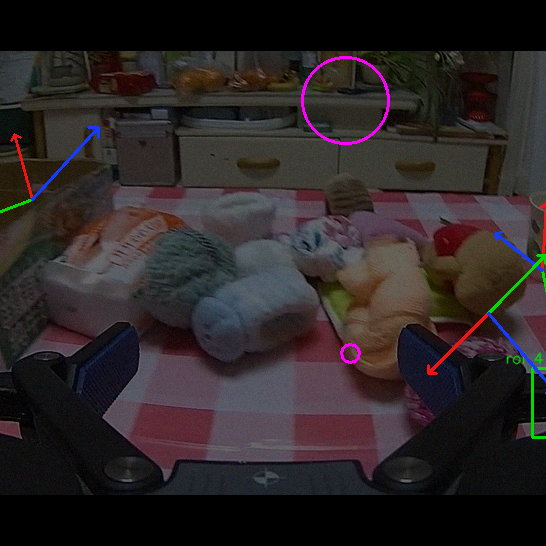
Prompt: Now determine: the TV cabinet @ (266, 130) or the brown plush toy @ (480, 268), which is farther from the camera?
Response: The TV cabinet

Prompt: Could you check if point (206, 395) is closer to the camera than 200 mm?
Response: No

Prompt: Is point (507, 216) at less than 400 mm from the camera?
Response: No

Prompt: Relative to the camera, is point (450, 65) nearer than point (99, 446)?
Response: No

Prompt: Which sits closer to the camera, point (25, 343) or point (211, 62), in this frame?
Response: Point (25, 343)

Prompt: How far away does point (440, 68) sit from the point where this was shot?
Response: 1459 mm

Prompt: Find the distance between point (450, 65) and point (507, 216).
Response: 1100 mm

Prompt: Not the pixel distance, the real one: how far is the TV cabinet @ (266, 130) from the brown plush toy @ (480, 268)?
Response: 1277 mm

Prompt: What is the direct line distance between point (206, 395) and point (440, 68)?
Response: 1517 mm

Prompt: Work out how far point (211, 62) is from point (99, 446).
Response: 1638 mm

